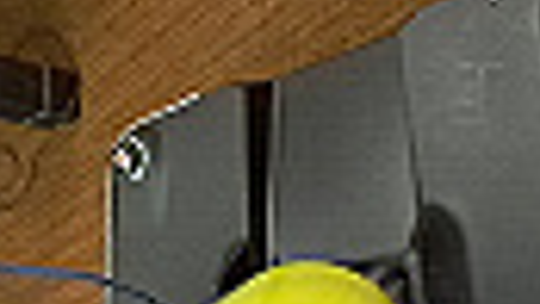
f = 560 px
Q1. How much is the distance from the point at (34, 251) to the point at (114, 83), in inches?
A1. around 15.1 in

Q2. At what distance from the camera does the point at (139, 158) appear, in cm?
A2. around 72.2 cm

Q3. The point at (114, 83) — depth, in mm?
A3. around 1063 mm

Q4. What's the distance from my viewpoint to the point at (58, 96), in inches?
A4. around 44.3 in

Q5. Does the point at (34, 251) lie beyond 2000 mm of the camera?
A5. no

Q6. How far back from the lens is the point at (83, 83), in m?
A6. around 1.129 m

